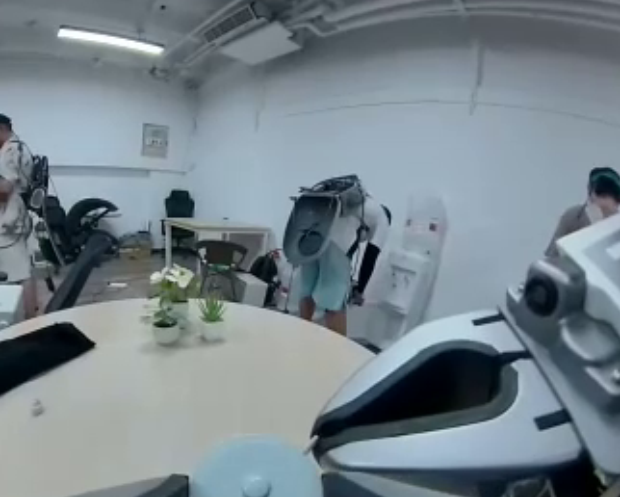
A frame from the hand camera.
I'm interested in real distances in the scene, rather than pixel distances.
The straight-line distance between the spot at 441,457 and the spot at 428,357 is 5 centimetres.
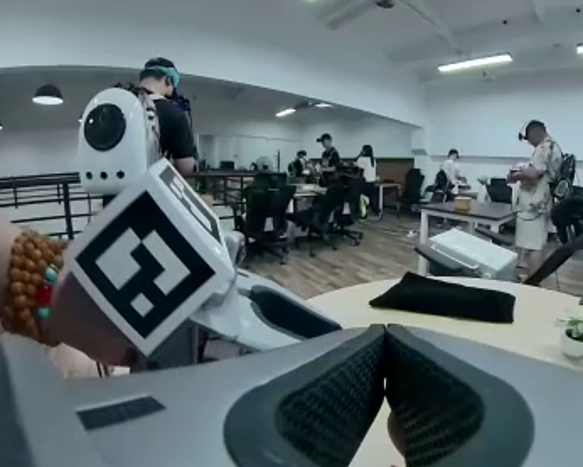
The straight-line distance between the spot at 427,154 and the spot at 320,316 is 564 centimetres.
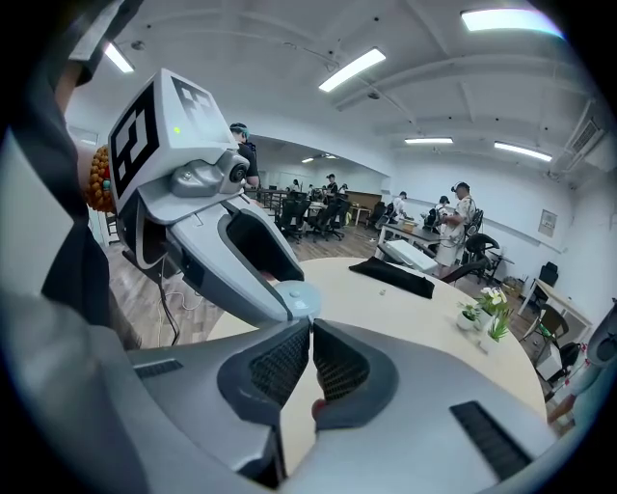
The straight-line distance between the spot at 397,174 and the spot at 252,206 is 574 centimetres.
